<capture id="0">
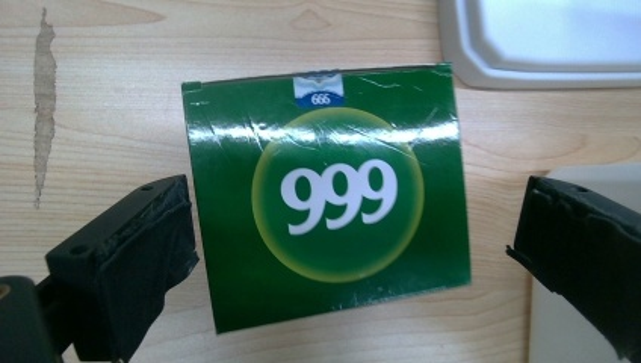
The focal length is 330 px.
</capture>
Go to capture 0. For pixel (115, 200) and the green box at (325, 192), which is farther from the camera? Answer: Pixel (115, 200), by depth.
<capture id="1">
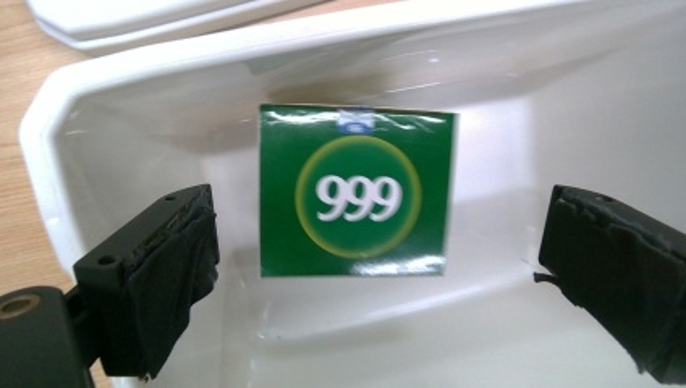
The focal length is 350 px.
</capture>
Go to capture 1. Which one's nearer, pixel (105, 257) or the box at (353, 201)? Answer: Going with pixel (105, 257).
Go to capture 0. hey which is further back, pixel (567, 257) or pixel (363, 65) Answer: Pixel (363, 65), by depth.
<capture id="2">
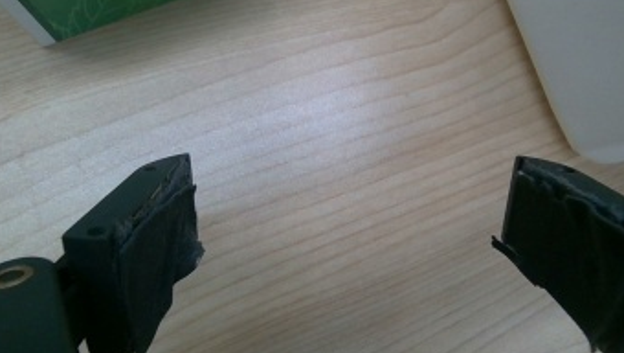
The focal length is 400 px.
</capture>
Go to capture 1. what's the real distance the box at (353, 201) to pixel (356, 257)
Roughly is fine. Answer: Somewhere around 0.03 m.
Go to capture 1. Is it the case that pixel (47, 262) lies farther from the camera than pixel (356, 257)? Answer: Yes
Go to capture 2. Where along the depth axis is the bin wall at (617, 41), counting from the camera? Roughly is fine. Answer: Looks like 0.13 m.
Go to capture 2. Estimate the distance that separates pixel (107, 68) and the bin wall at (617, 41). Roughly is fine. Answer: That's roughly 0.17 m.
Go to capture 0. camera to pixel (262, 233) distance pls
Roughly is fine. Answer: 0.10 m, roughly.
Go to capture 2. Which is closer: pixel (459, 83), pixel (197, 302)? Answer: Pretty sure it's pixel (197, 302).
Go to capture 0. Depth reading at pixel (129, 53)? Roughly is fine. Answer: The camera is 0.16 m from pixel (129, 53).
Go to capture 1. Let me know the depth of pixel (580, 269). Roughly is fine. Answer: It's roughly 0.08 m from the lens.
